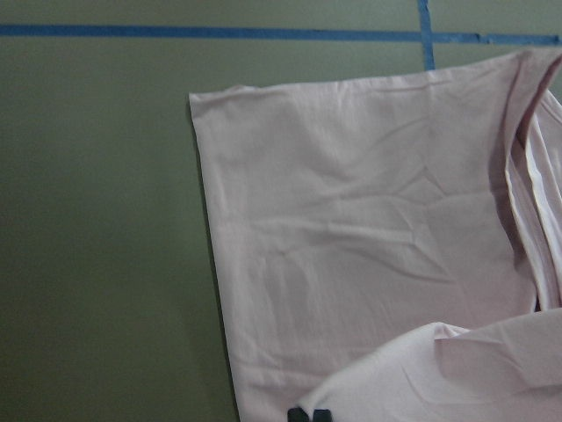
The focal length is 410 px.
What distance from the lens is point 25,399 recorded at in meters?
0.295

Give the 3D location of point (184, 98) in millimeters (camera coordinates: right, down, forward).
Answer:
(-81, -96, 342)

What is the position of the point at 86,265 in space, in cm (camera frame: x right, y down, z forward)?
(-15.0, 4.0, 31.3)

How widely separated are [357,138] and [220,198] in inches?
5.08

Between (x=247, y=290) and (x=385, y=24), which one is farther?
(x=385, y=24)

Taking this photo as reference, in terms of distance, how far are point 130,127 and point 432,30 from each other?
0.289 m

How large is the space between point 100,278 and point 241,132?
160 millimetres

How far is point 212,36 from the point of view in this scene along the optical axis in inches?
13.99

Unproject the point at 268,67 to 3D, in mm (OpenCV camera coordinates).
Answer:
(-12, -129, 361)

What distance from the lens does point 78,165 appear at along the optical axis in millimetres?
323

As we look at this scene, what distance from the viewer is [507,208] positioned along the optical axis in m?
0.356

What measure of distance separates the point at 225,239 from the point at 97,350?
0.126 metres

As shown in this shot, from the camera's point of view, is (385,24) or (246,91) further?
(385,24)

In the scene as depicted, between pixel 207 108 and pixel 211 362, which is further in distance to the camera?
pixel 207 108

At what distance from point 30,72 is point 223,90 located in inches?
6.09

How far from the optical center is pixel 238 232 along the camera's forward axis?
0.331 meters

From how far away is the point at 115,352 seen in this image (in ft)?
1.008

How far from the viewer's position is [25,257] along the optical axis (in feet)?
1.013

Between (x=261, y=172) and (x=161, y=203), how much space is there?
3.34 inches

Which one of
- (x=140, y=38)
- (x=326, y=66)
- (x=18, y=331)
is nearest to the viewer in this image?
(x=18, y=331)

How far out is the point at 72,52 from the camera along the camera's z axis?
1.096 feet

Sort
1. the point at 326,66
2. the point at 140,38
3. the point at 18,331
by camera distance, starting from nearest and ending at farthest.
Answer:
the point at 18,331 < the point at 140,38 < the point at 326,66

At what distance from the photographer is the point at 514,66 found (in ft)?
1.245
